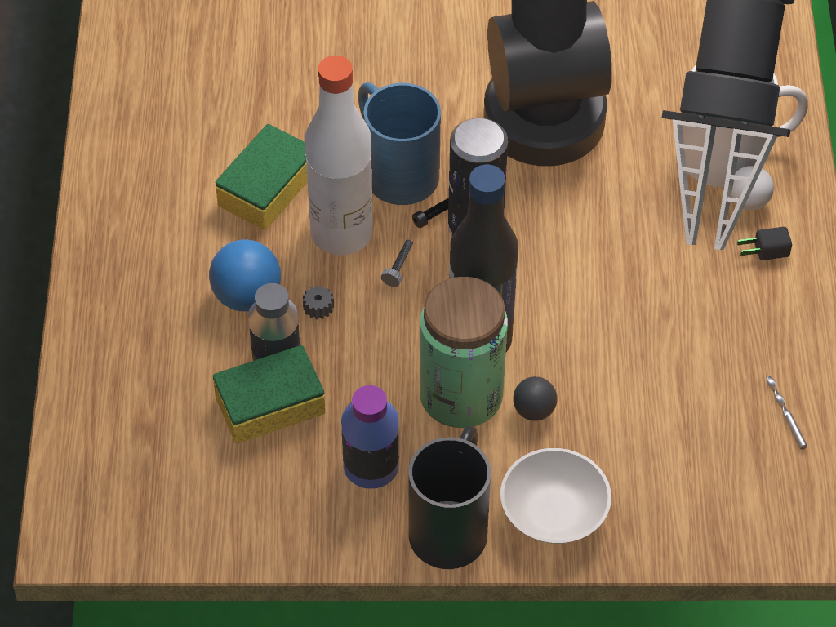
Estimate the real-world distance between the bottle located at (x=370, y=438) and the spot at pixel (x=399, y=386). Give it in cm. Looks like 13 cm.
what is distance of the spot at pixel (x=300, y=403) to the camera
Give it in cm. 201 cm from the camera.
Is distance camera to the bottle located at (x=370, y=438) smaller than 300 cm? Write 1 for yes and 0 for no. 1
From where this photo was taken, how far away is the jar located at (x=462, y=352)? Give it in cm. Roughly 193 cm from the viewpoint.
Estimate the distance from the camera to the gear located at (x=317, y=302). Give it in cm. About 209 cm.
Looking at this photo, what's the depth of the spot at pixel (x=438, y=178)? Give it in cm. That's 218 cm.
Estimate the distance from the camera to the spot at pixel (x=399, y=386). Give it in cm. It's roughly 205 cm from the lens.
